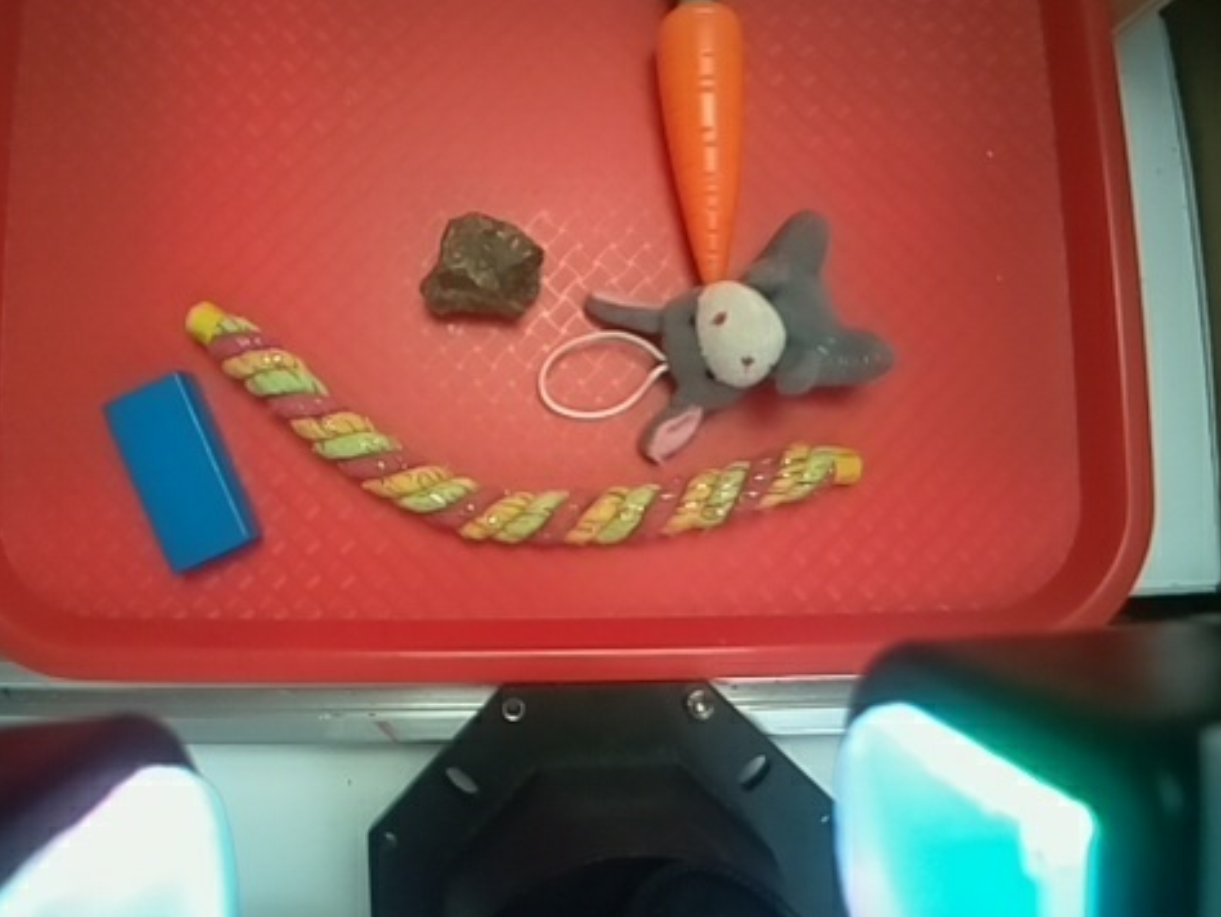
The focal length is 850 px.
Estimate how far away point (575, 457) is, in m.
0.280
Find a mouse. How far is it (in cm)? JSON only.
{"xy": [753, 336], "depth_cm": 24.5}
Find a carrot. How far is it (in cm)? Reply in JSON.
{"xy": [699, 83], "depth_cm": 27.0}
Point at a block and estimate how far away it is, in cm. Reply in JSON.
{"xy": [179, 472], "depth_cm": 26.6}
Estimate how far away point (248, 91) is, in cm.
28.6
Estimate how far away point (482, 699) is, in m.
0.277
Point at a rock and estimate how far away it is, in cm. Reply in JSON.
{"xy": [482, 266], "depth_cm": 25.6}
